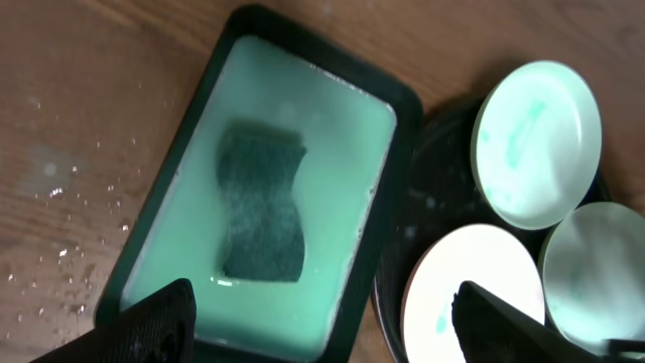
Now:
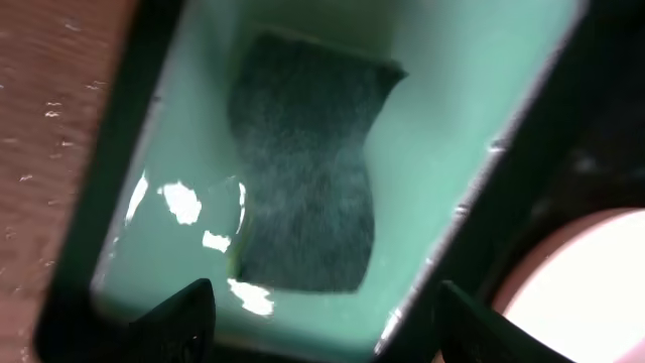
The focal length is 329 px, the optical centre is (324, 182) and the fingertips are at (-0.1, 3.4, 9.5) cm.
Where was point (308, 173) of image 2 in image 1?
[261, 204]
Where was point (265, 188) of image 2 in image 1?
[237, 216]
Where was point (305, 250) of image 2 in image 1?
[262, 251]
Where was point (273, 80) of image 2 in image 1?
[240, 156]
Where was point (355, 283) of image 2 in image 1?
[295, 276]
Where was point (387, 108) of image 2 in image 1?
[303, 172]
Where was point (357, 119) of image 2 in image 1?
[285, 173]
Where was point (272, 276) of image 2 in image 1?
[243, 270]
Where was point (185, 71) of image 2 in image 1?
[194, 158]
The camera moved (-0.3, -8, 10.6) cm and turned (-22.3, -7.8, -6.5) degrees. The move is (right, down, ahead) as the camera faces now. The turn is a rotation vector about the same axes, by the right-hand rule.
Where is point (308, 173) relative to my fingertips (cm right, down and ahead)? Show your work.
Match in image 1: (261, 204)
Lens distortion: small
With the camera's turn undone = (261, 204) rotated by (22.3, 7.8, 6.5) degrees = (310, 68)
Disparity in y = 68 - 173 = -105 px
Pixels from centre = 68 - 182 = -114 px
Depth = (focal length * move down - pixels from centre * move ahead) / disparity = (329 * (-8) - (-114) * 10.6) / (-105) = (-2632 - (-1208.4)) / (-105) = -1423.6 / (-105) = 13.6 cm
Right of the camera = (x - centre x) * depth / focal length = (308 - 324) * 13.6 / 329 = -0.7 cm
Down from the camera = (y - centre y) * depth / focal length = (173 - 182) * 13.6 / 329 = -0.4 cm
Offset = (right, down, depth) - fingertips = (-0.7, -0.4, 13.6) - (-0.1, 3.4, 9.5) = (-0.6, -3.8, 4.1) cm
Would the fingertips close on that exact spot? no
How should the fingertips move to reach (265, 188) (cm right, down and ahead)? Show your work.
Match in image 1: (237, 216)
Lens distortion: small
With the camera's turn undone = (237, 216) rotated by (22.3, 7.8, 6.5) degrees = (286, 78)
Disparity in y = 78 - 188 = -110 px
Pixels from centre = 78 - 182 = -104 px
Depth = (focal length * move down - pixels from centre * move ahead) / disparity = (329 * (-8) - (-104) * 10.6) / (-110) = (-2632 - (-1102.4)) / (-110) = -1529.6 / (-110) = 13.9 cm
Right of the camera = (x - centre x) * depth / focal length = (265 - 324) * 13.9 / 329 = -2.5 cm
Down from the camera = (y - centre y) * depth / focal length = (188 - 182) * 13.9 / 329 = 0.3 cm
Offset = (right, down, depth) - fingertips = (-2.5, 0.3, 13.9) - (-0.1, 3.4, 9.5) = (-2.4, -3.1, 4.4) cm
Would the fingertips close on that exact spot? no
